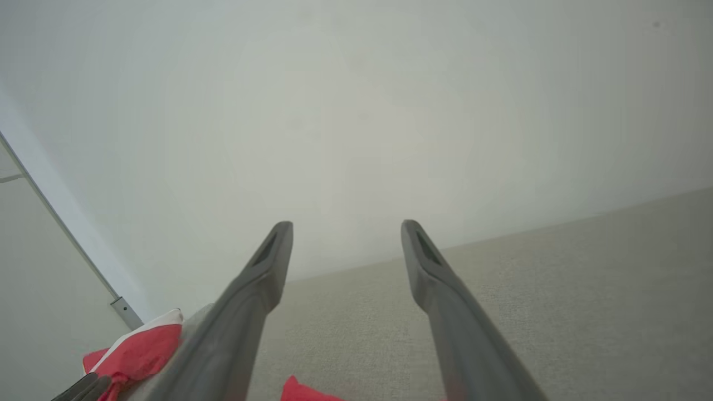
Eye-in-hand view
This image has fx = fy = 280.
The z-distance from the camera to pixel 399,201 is 573 mm.
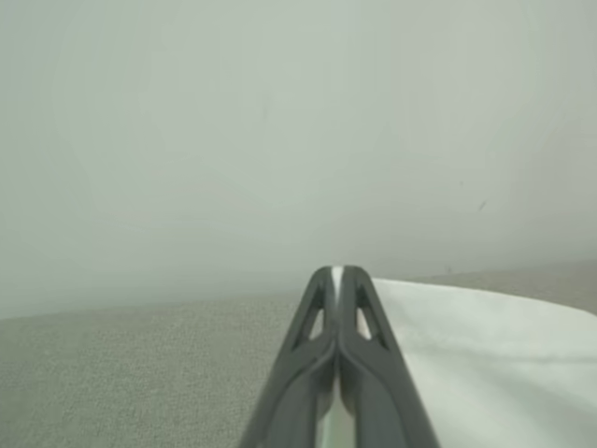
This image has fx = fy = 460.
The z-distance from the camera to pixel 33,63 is 434 mm.
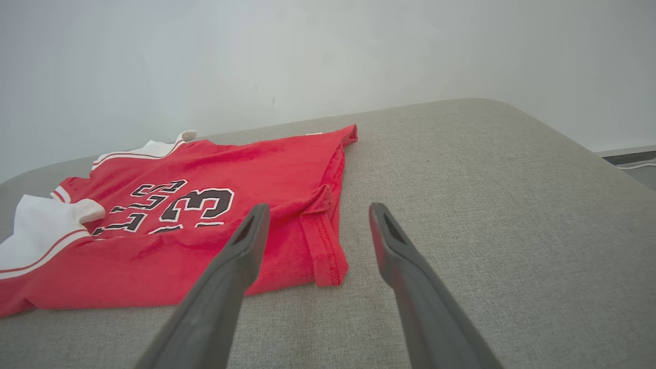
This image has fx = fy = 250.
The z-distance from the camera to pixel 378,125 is 385 mm.
